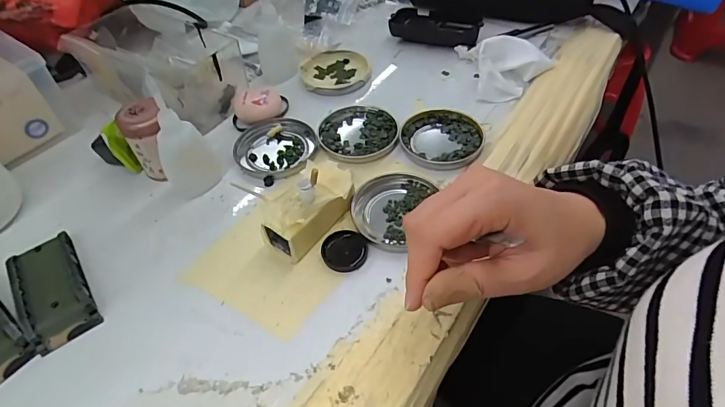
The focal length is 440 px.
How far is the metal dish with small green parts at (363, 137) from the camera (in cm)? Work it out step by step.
Edges: (317, 133), (398, 133)
Actual span ≈ 8.1 cm
Apparent span = 398 - 317 = 81 px
Depth = focal length * actual span / apparent span = 440 * 8.1 / 81 = 44.0 cm
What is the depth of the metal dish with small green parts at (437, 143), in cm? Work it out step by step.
Edges: (399, 139), (484, 139)
Actual span ≈ 8.2 cm
Apparent span = 484 - 399 = 85 px
Depth = focal length * actual span / apparent span = 440 * 8.2 / 85 = 42.4 cm
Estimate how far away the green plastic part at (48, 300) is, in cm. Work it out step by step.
Edges: (32, 248), (69, 341)
Actual span ≈ 7.6 cm
Apparent span = sqrt((69 - 32)^2 + (341 - 248)^2) = 100 px
Depth = focal length * actual span / apparent span = 440 * 7.6 / 100 = 33.4 cm
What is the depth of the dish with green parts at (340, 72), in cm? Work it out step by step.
Edges: (299, 70), (371, 70)
Actual span ≈ 8.4 cm
Apparent span = 371 - 299 = 72 px
Depth = focal length * actual span / apparent span = 440 * 8.4 / 72 = 51.3 cm
